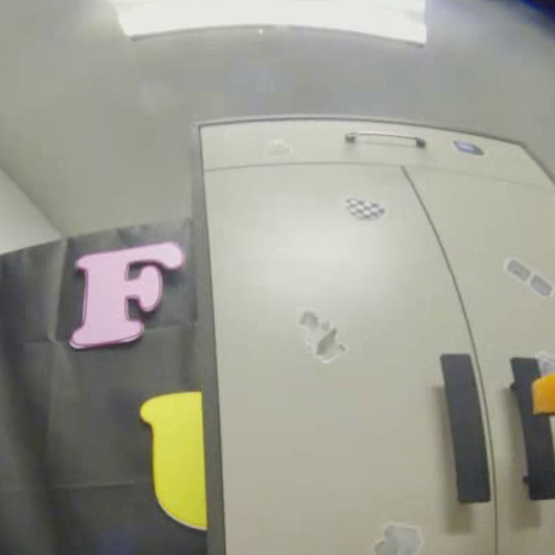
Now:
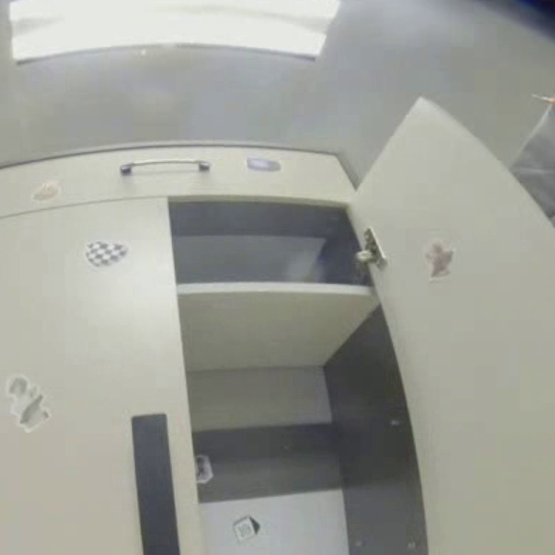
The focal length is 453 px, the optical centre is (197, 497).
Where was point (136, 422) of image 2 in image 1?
[445, 360]
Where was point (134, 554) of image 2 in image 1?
[438, 485]
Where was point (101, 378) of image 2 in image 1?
[394, 317]
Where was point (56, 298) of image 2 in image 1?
[329, 244]
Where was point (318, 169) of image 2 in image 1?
[514, 157]
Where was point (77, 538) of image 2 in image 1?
[381, 470]
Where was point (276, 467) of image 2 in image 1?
hidden
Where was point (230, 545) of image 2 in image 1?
hidden
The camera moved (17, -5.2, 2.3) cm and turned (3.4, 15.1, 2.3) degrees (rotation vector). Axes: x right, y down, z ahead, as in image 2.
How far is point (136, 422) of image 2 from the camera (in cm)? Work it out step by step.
In image 1: (445, 360)
Lens distortion: too large to triangulate
Depth ≈ 38.4 cm
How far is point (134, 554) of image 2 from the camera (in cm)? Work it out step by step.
In image 1: (438, 485)
Lens distortion: too large to triangulate
Depth ≈ 40.3 cm
